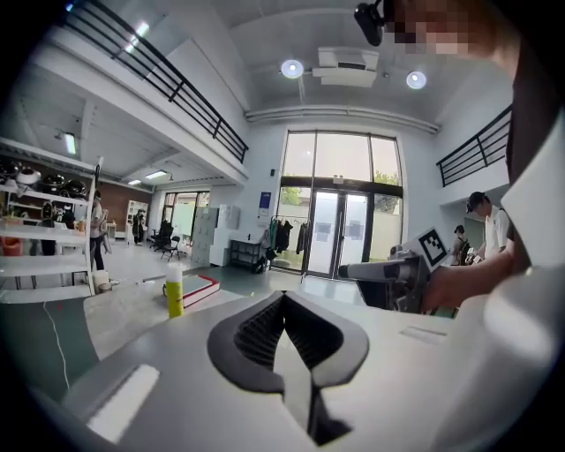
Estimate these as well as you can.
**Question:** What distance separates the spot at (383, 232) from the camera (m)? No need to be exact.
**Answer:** 3.1 m

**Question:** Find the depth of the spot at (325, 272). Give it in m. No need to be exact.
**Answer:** 3.5 m

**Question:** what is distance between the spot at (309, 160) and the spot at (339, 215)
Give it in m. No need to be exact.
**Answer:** 1.9 m

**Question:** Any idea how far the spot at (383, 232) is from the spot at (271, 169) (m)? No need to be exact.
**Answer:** 3.6 m

